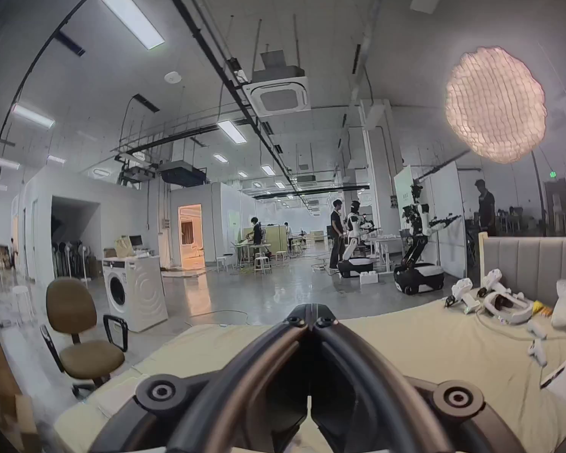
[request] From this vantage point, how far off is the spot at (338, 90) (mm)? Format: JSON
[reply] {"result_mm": 5335}
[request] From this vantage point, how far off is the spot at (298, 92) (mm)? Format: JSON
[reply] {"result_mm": 3009}
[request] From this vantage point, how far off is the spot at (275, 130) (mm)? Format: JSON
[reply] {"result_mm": 7616}
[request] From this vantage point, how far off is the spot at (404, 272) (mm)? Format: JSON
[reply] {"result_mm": 2518}
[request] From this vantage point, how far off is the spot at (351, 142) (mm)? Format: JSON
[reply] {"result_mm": 6927}
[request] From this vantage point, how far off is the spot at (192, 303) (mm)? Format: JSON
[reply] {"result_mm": 3310}
